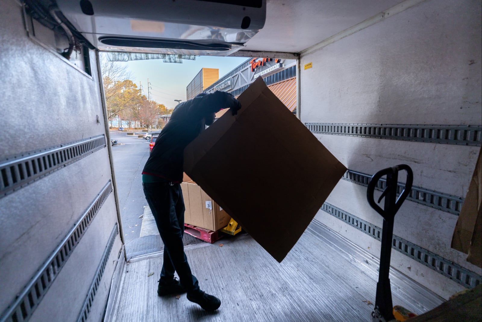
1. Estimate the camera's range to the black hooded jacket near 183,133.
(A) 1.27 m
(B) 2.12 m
(B) 2.12 m
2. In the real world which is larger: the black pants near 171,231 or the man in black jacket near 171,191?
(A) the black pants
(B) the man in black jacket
(B) the man in black jacket
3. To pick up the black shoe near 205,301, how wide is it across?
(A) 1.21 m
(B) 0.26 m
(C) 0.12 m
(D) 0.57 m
(C) 0.12 m
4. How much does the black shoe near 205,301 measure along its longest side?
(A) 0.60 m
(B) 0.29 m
(B) 0.29 m
